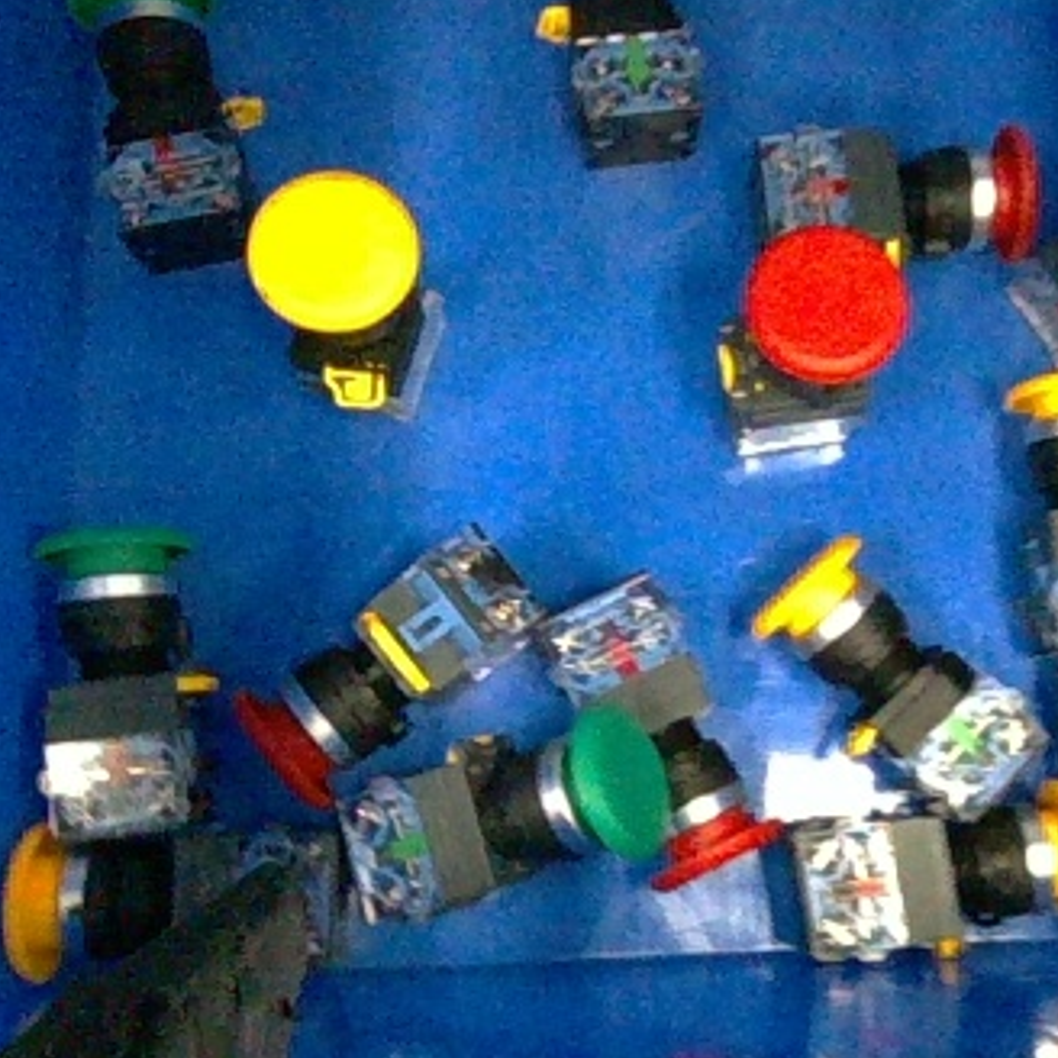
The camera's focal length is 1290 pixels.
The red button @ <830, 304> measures 3.8 centimetres across.
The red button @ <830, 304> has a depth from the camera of 29.7 centimetres.
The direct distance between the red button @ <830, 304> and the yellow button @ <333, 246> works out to 11.4 centimetres.
